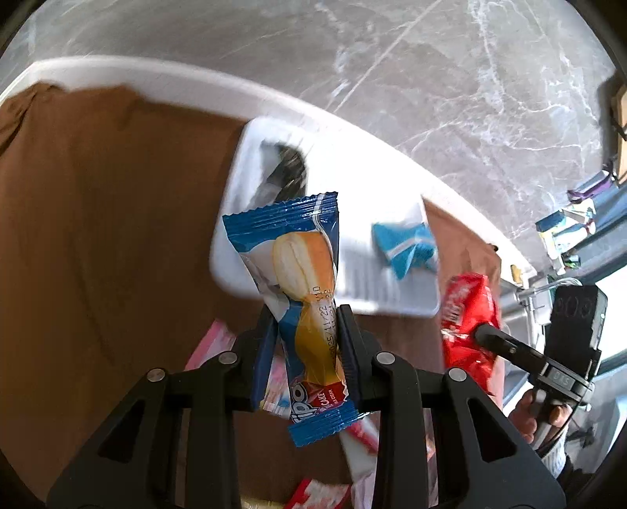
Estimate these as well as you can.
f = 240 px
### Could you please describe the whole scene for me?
A black gripper holds up a colourful wrapped snack above a white tray on a brown cloth, with other packets scattered nearby. The surface has a pale rim, and a grey marbled floor lies beyond it. On the right, a person's hand is holding another black gripper device beside a red packet.

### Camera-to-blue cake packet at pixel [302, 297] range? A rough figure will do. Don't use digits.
Ten centimetres

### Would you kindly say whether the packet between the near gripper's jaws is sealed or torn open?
It looks sealed

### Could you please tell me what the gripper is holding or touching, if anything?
A blue and white snack packet

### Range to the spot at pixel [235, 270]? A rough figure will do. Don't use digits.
Nineteen centimetres

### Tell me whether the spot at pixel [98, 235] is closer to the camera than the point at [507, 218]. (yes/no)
Yes

